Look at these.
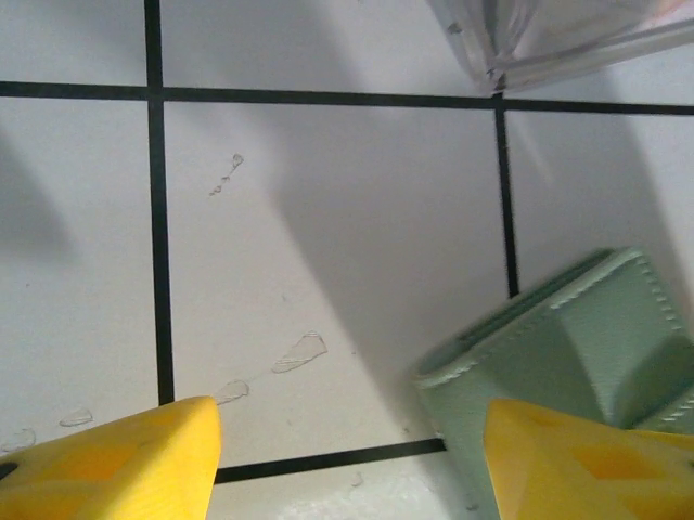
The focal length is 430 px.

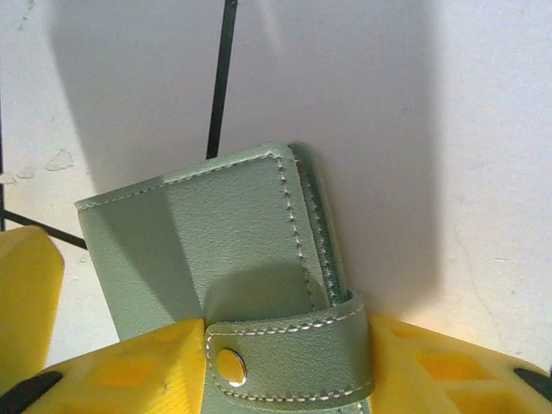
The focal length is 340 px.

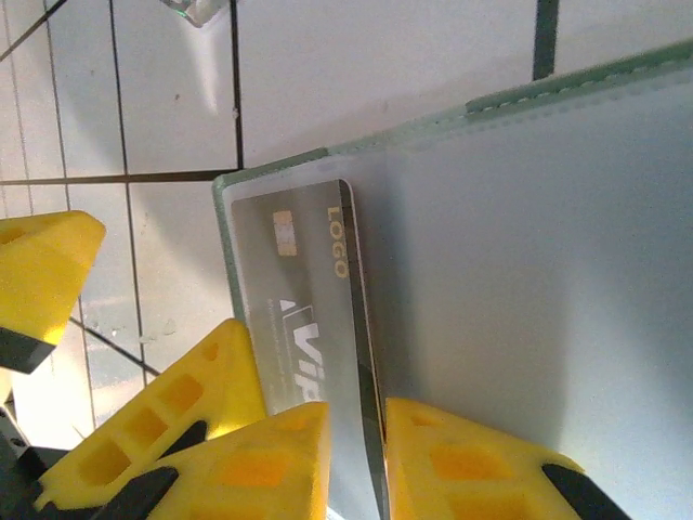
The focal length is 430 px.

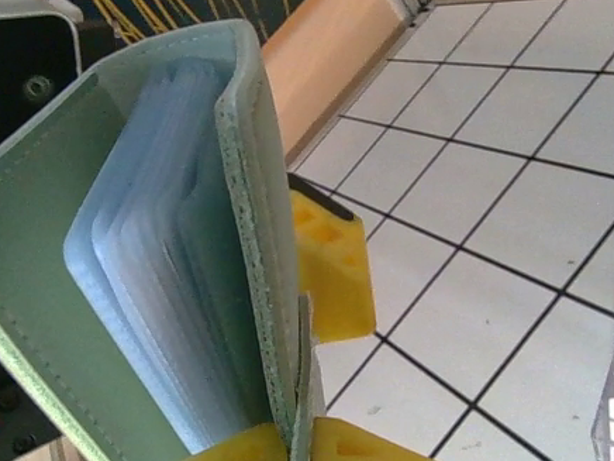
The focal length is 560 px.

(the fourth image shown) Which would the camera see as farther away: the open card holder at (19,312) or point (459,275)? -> point (459,275)
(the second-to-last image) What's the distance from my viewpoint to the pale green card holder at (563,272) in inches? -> 3.2 inches
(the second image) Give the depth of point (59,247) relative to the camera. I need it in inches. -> 5.4 inches
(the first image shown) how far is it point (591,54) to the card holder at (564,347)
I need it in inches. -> 3.8 inches
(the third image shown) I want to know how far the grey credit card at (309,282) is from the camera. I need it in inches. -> 4.7 inches
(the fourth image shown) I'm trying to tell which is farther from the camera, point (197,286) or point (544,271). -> point (544,271)
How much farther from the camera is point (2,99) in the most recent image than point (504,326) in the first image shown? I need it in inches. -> 0.9 inches
